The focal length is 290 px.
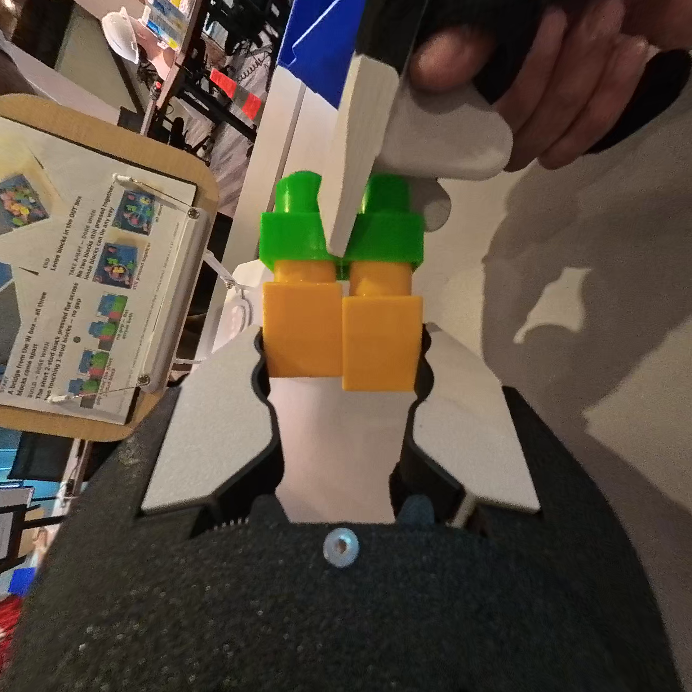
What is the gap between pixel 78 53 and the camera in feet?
15.007

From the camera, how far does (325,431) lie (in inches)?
11.54

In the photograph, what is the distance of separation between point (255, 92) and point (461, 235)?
4.046 meters

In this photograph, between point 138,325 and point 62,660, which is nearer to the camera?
point 62,660

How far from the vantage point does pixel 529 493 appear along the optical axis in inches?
2.41

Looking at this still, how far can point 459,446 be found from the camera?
7.1 cm

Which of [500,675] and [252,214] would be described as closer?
[500,675]

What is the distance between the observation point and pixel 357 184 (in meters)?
0.096

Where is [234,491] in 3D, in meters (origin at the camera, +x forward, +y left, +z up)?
(0.063, 0.024, -0.032)

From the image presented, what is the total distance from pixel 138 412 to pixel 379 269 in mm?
337

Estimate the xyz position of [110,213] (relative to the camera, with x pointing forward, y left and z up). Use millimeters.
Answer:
(319, 259, 145)

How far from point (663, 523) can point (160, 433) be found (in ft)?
0.678

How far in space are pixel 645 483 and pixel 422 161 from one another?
17.6 cm

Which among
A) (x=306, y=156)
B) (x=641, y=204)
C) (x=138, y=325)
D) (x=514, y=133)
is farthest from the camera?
(x=306, y=156)

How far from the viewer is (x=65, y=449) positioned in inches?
90.00

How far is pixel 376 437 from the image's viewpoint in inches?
9.80

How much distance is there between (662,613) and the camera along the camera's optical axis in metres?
0.126
